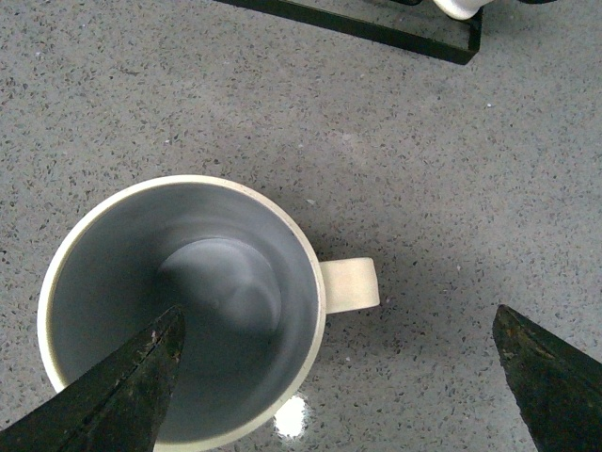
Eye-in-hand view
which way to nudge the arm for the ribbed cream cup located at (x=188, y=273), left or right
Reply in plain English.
Aligning the TCP with the ribbed cream cup located at (x=188, y=273) requires a shift to the left.
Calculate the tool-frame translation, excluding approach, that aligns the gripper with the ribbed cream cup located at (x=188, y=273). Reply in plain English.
The sideways and vertical offset from the gripper's axis to the ribbed cream cup located at (x=188, y=273) is 69 millimetres to the left and 50 millimetres down.
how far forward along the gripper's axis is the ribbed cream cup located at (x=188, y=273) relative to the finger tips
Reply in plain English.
Moving straight along its axis, the tool tip reaches the level of the ribbed cream cup located at (x=188, y=273) after 86 millimetres.
